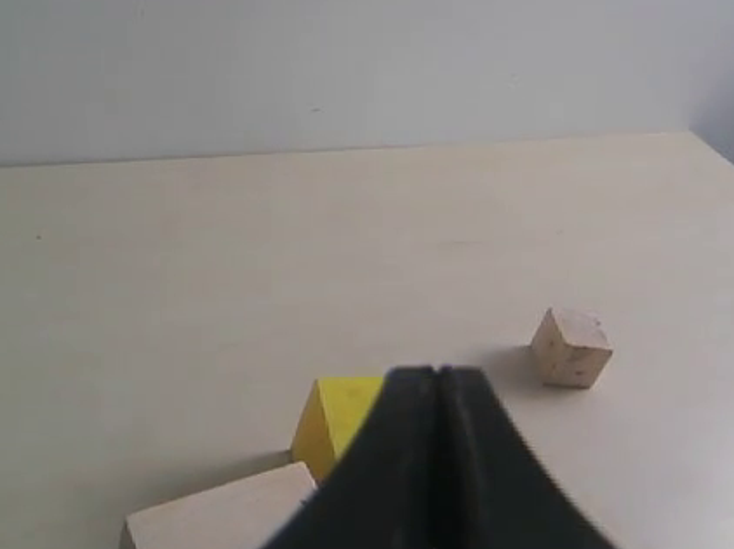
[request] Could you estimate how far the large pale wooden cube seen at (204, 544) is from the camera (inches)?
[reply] About 13.6in.
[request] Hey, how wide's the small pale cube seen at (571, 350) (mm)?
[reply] 58mm or so.
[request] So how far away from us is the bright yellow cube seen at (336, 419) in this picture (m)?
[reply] The bright yellow cube seen at (336, 419) sits about 0.440m away.
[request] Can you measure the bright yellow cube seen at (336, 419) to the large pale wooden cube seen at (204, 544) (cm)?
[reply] 10.7cm
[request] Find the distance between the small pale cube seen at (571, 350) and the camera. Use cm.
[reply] It's about 59.4cm away.
